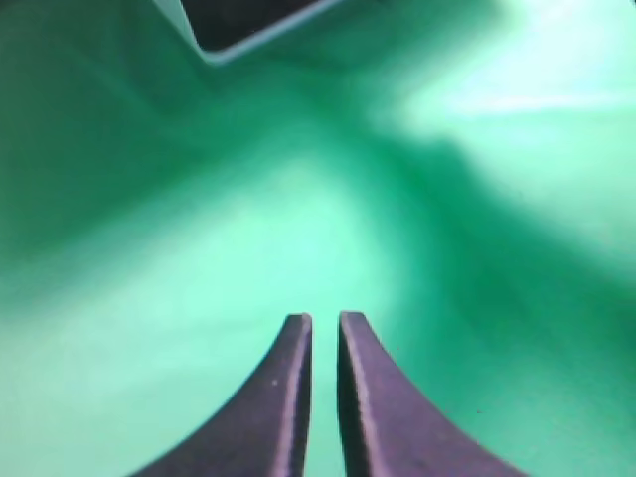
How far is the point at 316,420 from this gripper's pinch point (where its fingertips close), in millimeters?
269

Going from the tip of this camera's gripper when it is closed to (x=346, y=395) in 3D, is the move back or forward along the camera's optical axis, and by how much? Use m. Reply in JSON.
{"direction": "back", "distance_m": 0.023}

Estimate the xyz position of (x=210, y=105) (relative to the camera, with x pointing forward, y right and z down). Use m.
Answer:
(0.498, -0.110, -0.118)

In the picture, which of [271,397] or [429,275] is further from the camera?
[429,275]

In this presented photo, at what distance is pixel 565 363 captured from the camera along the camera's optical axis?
370 mm

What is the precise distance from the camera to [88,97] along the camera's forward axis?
50.6 centimetres

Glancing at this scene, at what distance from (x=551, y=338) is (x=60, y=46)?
1.850 ft

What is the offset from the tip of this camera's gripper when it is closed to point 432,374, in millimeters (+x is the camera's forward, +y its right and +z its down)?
(254, 85, 84)

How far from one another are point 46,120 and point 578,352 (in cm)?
52.5

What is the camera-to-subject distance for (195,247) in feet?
1.406

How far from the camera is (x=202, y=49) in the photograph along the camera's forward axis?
48.6cm

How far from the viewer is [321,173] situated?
455 millimetres

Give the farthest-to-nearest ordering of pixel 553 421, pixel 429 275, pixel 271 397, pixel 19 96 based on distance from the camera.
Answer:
pixel 19 96
pixel 429 275
pixel 553 421
pixel 271 397

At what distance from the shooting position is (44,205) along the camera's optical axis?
0.452m

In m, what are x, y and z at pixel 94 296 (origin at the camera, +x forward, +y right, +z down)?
(0.411, -0.186, 0.062)

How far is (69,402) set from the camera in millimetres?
374

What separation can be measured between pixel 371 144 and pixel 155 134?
0.695ft

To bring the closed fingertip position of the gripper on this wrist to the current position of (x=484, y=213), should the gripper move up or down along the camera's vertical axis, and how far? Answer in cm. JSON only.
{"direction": "up", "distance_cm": 4.0}

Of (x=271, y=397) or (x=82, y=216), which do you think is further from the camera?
(x=82, y=216)

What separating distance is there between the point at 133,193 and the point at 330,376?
24.4 centimetres

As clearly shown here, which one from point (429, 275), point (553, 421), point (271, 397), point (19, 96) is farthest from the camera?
point (19, 96)

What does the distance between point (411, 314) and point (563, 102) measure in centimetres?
25.7

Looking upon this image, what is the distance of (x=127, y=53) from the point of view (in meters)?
0.533

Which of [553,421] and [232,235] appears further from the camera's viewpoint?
[232,235]

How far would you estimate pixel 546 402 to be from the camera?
36.1 cm

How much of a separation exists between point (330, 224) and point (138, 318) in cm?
17.8

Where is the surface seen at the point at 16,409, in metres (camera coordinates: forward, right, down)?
(0.373, -0.228, 0.142)
